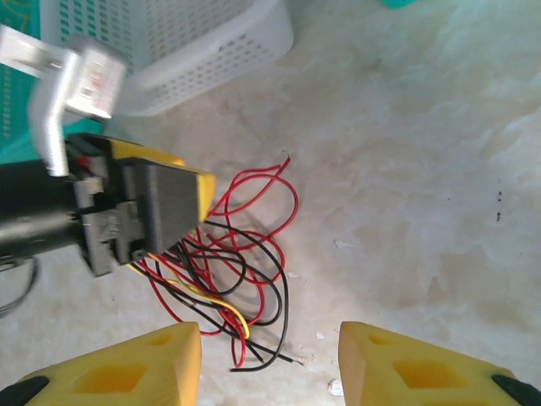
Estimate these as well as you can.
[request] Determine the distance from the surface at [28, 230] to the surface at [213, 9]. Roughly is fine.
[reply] approx. 0.31 meters
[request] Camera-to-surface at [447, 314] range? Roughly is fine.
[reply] approx. 0.25 meters
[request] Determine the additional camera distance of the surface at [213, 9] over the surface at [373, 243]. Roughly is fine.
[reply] approx. 0.10 meters
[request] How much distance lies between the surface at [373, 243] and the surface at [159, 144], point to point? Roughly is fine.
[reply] approx. 0.26 meters
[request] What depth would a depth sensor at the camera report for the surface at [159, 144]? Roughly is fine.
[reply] approx. 0.41 meters
